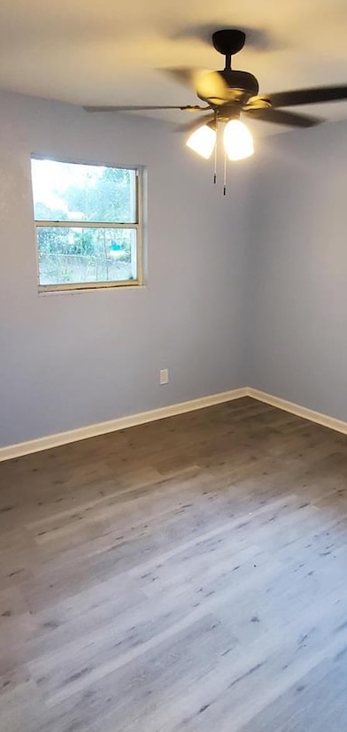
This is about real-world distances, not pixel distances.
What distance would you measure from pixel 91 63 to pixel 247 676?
280 cm

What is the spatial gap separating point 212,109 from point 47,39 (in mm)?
793

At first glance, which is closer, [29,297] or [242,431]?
[29,297]

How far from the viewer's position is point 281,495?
3.05 m

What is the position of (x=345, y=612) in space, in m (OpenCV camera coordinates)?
(0.74, 1.05, 2.15)

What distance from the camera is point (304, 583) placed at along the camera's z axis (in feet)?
7.60

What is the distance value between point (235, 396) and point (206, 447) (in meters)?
1.14

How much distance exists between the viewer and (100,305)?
368 cm

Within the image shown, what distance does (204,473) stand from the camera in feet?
10.9

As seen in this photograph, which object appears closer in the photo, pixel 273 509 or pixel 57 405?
pixel 273 509

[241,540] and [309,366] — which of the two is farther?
[309,366]

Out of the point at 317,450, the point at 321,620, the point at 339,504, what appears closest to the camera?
the point at 321,620

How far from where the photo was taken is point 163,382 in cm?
421

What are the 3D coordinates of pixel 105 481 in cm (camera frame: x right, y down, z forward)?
(-43, 73, 323)

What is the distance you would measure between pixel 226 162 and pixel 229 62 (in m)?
2.02

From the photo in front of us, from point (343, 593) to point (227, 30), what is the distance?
251cm

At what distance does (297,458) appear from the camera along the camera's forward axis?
353 centimetres

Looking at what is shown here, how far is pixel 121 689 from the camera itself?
71.8 inches

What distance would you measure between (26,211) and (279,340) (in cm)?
239

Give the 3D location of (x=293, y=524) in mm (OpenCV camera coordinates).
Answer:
(673, 871, 2759)

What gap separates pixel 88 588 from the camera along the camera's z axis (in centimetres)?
231

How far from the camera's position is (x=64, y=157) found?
10.6ft

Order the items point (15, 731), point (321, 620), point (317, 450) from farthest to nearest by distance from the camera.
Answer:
point (317, 450), point (321, 620), point (15, 731)
